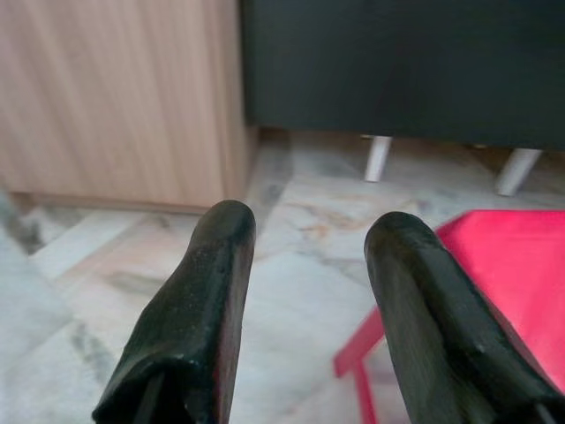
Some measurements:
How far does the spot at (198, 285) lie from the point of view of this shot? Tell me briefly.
63 mm or so.

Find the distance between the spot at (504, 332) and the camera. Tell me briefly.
Depth: 61 mm.

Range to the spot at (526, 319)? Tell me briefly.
295 mm or so.

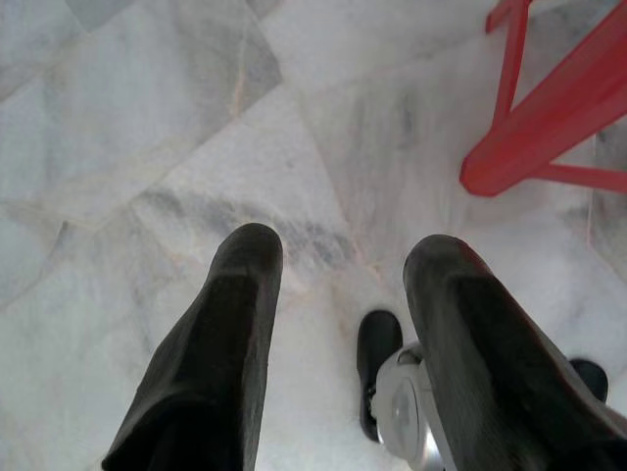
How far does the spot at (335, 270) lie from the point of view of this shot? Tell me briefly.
674 mm or so.

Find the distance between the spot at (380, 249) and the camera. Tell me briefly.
Depth: 672 mm.

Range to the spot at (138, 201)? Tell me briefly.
726 mm or so.

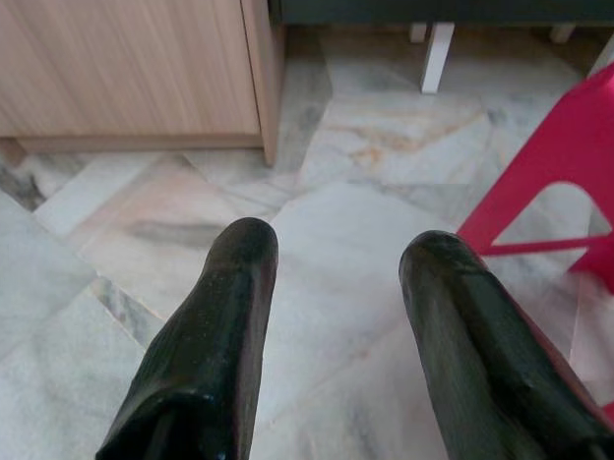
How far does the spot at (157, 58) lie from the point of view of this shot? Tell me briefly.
675 mm or so.

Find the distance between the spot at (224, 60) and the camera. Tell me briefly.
Depth: 675 mm.

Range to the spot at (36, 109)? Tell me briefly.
766 mm or so.

